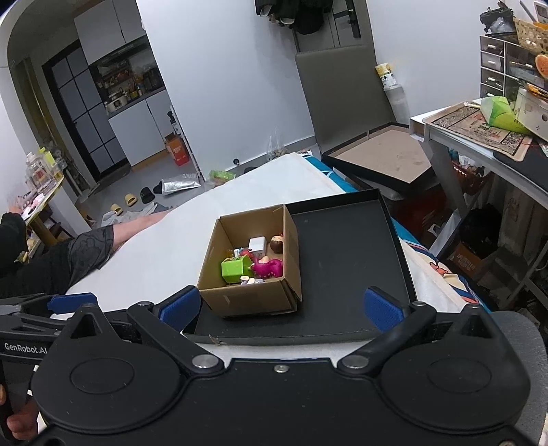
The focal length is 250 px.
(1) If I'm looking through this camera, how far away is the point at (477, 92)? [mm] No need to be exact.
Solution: 563
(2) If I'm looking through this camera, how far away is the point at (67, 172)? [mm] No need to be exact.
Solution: 2344
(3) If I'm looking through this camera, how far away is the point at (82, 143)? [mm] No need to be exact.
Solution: 2507
